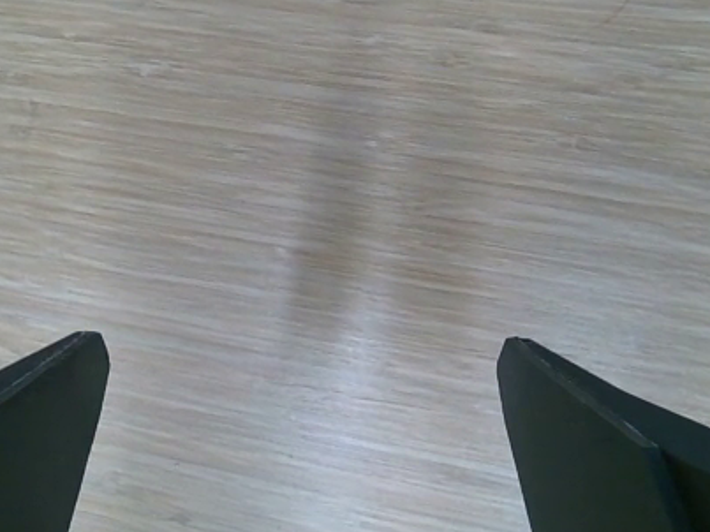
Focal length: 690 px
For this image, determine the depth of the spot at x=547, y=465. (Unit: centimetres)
12.3 cm
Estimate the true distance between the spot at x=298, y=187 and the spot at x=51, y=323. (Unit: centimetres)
12.8 cm
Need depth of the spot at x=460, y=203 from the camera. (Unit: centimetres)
27.8 cm
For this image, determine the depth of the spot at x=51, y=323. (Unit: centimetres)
30.1 cm
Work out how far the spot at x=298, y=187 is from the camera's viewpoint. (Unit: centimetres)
28.5 cm
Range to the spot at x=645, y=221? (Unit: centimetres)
27.1 cm
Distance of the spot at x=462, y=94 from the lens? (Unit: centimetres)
27.6 cm
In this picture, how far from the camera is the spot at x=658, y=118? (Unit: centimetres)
26.8 cm
